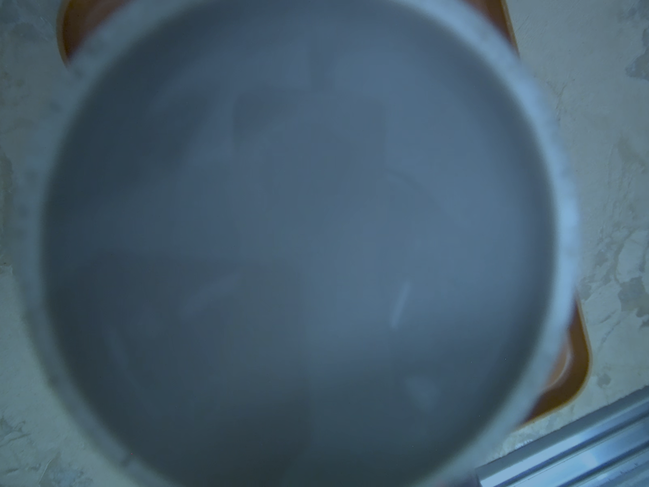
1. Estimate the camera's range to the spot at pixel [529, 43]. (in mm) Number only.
196
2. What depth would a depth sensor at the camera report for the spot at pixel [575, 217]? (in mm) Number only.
198
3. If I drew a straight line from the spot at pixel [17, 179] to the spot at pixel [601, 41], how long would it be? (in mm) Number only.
421
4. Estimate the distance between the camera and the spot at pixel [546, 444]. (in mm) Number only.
254
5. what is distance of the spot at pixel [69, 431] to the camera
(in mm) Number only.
204
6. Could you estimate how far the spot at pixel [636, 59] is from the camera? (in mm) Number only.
206
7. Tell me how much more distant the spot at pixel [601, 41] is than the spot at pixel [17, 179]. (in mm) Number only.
27
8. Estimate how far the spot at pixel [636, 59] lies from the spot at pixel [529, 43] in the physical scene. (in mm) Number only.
89
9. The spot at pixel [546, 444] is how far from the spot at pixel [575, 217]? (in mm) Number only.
196
